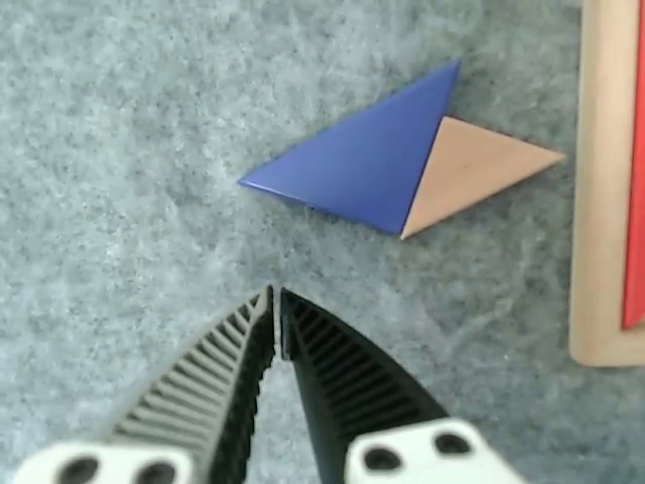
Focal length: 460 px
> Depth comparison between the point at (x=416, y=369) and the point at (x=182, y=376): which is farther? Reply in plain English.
The point at (x=416, y=369), it's more distant.
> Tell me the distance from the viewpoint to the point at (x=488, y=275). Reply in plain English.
The camera is 12.4 centimetres from the point at (x=488, y=275).
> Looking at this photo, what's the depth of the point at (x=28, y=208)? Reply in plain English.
Roughly 12.6 centimetres from the viewpoint.
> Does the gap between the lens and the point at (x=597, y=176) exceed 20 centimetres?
No.
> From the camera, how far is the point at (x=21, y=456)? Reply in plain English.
13.7 centimetres from the camera.
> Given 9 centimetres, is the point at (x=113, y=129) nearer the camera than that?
No.
